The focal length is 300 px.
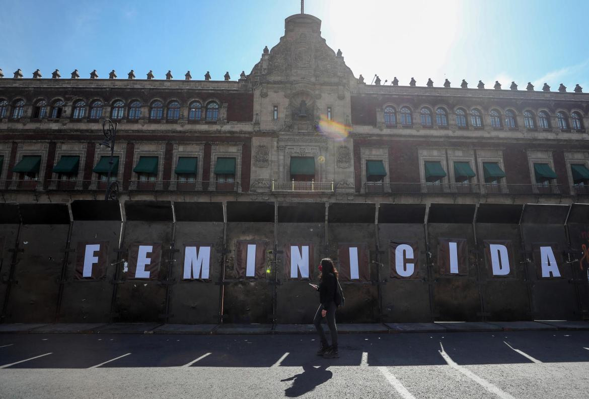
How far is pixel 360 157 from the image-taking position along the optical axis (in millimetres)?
23891

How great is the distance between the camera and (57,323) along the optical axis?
8.71 metres

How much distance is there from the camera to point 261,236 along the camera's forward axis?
9.30m

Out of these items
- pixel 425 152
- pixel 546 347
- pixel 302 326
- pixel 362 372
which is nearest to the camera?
pixel 362 372

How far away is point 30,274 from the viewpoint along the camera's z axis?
352 inches

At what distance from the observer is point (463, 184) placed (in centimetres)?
2338

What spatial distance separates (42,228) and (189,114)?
58.5 feet

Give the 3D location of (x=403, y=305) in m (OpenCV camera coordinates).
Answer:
(3.29, 3.18, 8.99)

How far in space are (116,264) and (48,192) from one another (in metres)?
19.1

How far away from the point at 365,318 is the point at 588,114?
31.8 meters

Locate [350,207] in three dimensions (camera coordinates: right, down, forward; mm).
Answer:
(1729, 242, 9258)

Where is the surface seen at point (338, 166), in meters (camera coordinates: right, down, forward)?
(3.42, -2.59, 23.39)

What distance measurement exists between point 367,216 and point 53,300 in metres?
9.78

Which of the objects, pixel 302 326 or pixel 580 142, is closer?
pixel 302 326

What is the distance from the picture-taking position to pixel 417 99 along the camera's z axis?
2566 cm

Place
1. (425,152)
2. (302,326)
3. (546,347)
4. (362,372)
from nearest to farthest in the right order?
1. (362,372)
2. (546,347)
3. (302,326)
4. (425,152)

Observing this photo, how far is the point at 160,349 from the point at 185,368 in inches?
63.1

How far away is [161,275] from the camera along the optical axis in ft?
29.4

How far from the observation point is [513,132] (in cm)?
2528

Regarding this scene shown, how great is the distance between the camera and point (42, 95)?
992 inches

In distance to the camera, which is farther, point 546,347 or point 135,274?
point 135,274

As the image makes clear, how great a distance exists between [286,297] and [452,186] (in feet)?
65.5

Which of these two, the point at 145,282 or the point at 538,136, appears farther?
the point at 538,136
